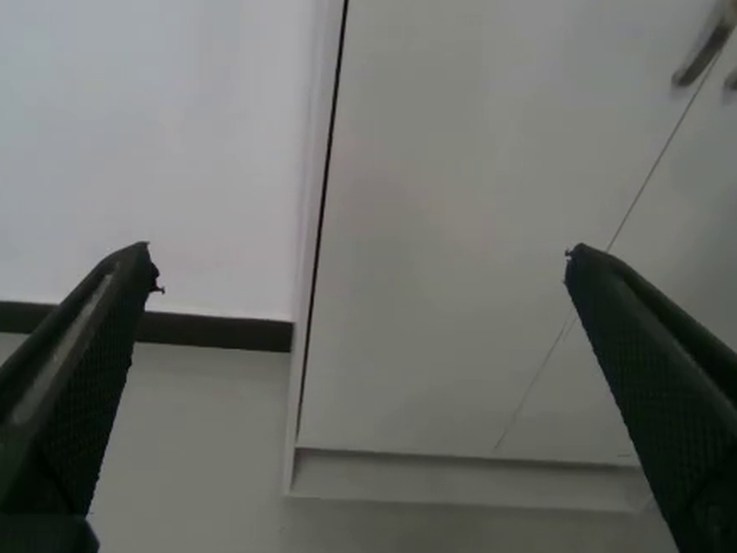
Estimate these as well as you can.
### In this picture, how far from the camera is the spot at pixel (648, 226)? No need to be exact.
The depth is 21 in.

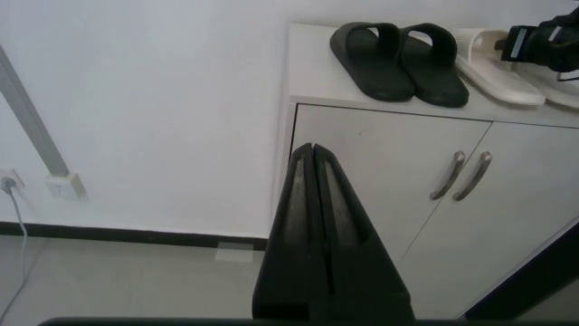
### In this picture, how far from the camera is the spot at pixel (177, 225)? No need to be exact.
The depth is 40 in.

